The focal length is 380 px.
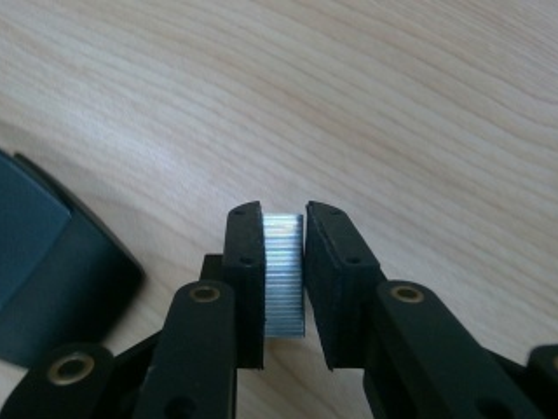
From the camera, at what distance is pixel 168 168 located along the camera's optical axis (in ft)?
0.432

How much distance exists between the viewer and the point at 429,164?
0.138 metres

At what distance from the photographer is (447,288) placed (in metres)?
0.127

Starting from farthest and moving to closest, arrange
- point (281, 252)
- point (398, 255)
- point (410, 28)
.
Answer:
point (410, 28) > point (398, 255) > point (281, 252)

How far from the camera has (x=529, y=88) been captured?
149 millimetres

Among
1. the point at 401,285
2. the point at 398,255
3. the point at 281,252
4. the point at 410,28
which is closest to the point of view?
the point at 401,285

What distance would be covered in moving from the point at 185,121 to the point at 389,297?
9.9 cm

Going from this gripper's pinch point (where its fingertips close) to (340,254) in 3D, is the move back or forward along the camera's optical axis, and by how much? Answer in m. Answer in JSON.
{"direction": "back", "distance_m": 0.035}

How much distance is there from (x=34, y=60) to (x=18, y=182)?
0.191 feet

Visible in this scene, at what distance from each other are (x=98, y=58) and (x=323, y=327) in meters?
0.129

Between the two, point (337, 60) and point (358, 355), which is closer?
point (358, 355)

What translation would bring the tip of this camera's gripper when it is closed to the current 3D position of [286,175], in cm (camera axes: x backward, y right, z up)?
(-2.1, 0.2, 1.8)

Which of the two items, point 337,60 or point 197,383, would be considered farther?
point 337,60

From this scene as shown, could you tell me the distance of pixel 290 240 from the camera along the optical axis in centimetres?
10.4

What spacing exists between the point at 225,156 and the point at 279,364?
0.071m

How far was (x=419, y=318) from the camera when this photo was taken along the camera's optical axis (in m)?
0.064

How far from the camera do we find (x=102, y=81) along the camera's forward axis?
13.9 cm

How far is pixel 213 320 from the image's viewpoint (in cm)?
6.2

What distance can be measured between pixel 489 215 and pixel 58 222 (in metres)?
0.140

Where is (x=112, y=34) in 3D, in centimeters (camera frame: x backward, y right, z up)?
(-14.5, -6.6, 6.9)

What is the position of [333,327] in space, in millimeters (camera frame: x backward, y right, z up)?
(-77, 11, -24)

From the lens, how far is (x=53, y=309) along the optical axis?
105mm

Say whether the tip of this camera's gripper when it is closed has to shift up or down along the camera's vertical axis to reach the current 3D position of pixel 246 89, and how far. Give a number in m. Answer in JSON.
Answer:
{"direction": "up", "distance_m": 0.051}

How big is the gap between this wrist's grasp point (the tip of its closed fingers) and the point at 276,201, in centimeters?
2.1

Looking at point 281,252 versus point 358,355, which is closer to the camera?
point 358,355

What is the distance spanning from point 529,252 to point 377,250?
51 millimetres

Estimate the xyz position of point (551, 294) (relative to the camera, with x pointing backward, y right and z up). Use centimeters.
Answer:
(-12.9, 8.8, -2.8)
